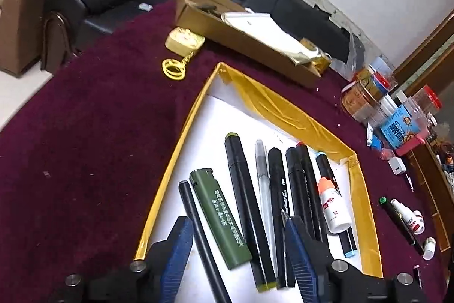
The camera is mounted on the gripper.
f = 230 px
### If the orange cap seen at (325, 185) and the olive-green rectangular lighter traded places, would the orange cap seen at (325, 185) end up to the right or left of the olive-green rectangular lighter?
Left.

### Turned upside down by a half turn, would the image show the orange cap seen at (325, 185) in its right half?
No.

### Assuming identical actual sizes, which would cover more pixels: the orange cap seen at (325, 185) or the olive-green rectangular lighter?
The olive-green rectangular lighter.

### If the camera's view of one object were obstructed by the other after lining them up, which would be doing the obstructing, the orange cap seen at (325, 185) or the olive-green rectangular lighter?
The olive-green rectangular lighter.

